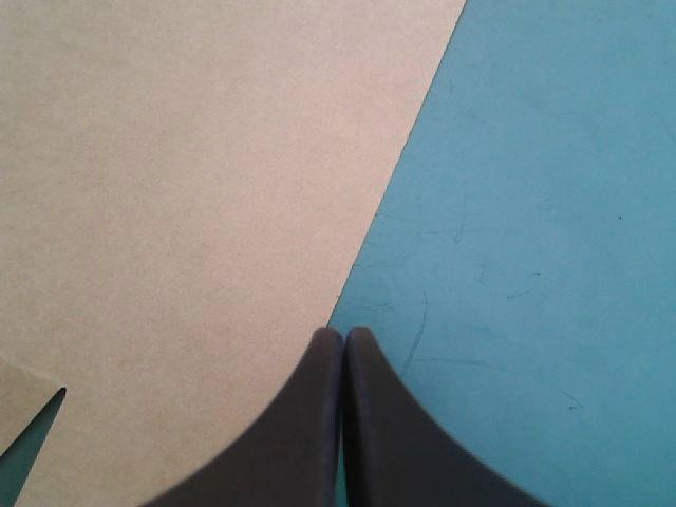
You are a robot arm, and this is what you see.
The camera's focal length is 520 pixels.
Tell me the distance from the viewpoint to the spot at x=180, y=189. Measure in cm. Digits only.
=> 26.4
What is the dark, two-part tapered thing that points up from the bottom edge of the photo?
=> Gripper
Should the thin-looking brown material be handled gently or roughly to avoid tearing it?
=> Gently
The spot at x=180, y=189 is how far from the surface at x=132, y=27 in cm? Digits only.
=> 9.5
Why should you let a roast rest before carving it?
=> Resting helps the meat hold on to its juices when it is cut.
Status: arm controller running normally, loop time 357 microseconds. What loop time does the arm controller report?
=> 357 microseconds
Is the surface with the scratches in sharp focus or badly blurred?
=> In fairly sharp focus
